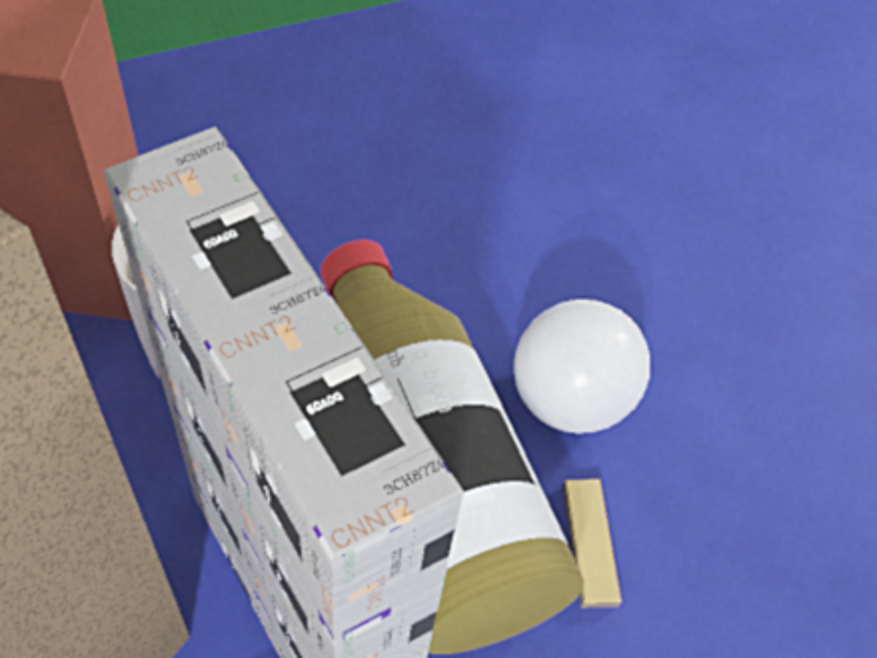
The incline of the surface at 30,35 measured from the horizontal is 0 deg.
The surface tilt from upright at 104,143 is 0 deg.
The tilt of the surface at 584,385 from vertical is 40 deg.
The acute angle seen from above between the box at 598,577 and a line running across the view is 85 deg.
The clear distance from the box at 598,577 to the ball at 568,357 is 0.8 inches.
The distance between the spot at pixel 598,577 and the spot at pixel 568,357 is 3.5 inches.
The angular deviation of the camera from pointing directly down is 36 deg.
